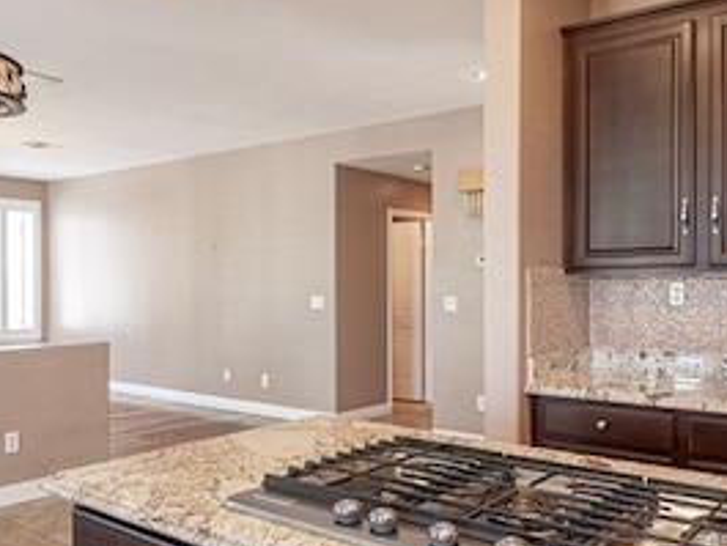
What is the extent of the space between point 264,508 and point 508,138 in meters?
1.98

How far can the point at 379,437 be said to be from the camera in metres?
1.78

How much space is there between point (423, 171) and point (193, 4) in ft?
11.6

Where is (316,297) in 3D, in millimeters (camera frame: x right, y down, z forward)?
(-398, 237, 6550)

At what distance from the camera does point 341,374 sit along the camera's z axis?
6.43 m

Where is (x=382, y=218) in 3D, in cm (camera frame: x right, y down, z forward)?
(22, -53, 692)

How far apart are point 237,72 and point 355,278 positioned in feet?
7.95

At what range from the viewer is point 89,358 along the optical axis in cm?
468

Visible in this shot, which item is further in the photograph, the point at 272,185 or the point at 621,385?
the point at 272,185

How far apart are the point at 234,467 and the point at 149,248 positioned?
7.07 meters

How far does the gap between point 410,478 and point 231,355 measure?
618 cm

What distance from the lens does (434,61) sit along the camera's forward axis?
4390mm

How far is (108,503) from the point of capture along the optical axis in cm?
134

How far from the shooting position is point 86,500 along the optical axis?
4.59 feet

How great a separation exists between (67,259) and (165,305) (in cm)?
211

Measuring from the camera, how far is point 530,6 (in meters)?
2.83

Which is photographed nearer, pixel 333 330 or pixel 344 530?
pixel 344 530

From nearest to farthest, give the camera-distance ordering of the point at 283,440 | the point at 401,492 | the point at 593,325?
1. the point at 401,492
2. the point at 283,440
3. the point at 593,325

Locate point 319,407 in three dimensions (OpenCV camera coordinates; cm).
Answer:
(-37, 125, 649)

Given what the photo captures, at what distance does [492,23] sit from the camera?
287 cm

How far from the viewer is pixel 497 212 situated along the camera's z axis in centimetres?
280

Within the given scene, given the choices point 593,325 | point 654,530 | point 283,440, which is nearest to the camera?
point 654,530

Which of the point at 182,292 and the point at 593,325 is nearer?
the point at 593,325
